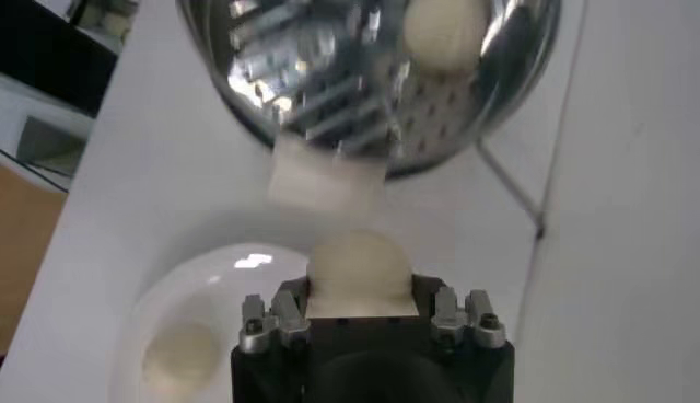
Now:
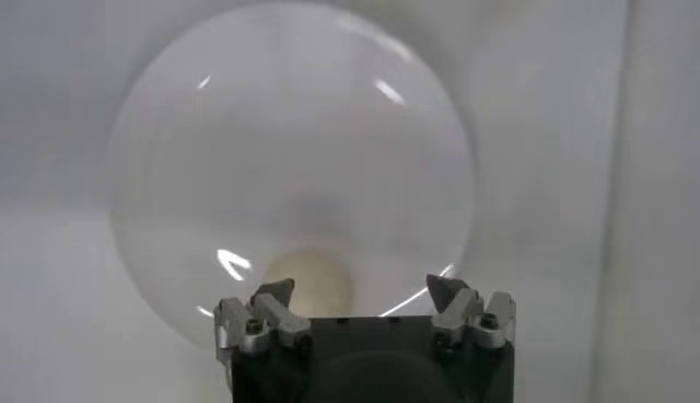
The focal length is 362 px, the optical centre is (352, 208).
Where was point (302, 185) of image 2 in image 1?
hidden
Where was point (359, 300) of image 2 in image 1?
out of view
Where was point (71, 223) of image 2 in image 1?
[77, 376]
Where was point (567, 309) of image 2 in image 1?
out of view
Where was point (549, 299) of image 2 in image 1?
out of view
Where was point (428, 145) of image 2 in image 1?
hidden
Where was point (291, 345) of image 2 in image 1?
on the gripper
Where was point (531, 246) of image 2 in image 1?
out of view
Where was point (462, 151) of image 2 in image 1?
hidden
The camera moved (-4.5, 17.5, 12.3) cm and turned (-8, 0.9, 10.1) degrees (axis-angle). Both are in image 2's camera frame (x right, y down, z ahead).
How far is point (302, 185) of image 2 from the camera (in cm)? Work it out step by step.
In image 1: hidden, so can't triangulate
Depth by eye ≈ 33.5 cm
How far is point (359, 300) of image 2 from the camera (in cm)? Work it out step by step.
In image 1: out of view, so can't triangulate
Depth by eye ≈ 34.4 cm
